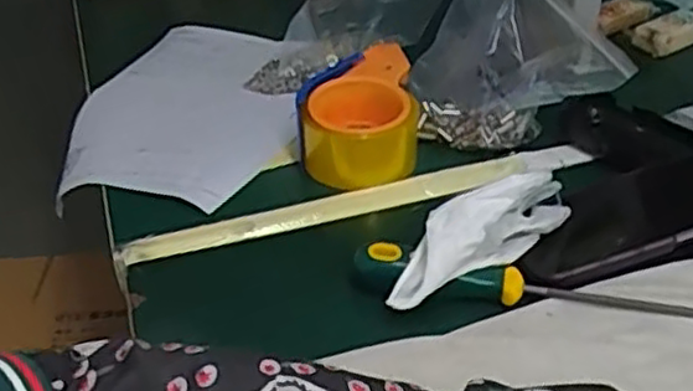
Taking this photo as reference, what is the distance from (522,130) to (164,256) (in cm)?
29.7

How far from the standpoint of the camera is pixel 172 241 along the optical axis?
0.569m

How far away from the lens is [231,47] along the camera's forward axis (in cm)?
85.7

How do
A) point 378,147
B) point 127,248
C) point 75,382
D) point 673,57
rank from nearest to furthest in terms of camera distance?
point 75,382
point 127,248
point 378,147
point 673,57

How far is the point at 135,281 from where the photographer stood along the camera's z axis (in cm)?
56.5

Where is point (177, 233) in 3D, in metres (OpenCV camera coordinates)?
(-0.119, 0.027, 0.573)

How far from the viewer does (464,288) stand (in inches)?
19.76

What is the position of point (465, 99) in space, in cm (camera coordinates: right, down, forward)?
(10.4, -8.3, 69.9)

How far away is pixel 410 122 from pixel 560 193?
12.7 centimetres

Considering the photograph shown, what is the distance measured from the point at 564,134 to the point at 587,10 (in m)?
0.150

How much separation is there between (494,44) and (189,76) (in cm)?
31.9

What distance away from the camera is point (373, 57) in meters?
0.684

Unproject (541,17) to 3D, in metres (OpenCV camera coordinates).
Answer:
(0.162, -0.148, 0.669)

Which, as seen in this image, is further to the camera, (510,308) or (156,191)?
(156,191)

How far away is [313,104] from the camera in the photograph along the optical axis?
63.5cm

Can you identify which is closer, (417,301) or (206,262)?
(417,301)

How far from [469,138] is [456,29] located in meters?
0.089

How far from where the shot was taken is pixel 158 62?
0.832 m

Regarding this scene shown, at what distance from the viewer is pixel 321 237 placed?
0.596 meters

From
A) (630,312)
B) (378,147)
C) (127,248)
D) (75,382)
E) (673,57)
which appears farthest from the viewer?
(673,57)

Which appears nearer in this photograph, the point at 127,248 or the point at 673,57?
the point at 127,248

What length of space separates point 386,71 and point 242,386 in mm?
445

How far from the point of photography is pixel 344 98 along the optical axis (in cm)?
65.4
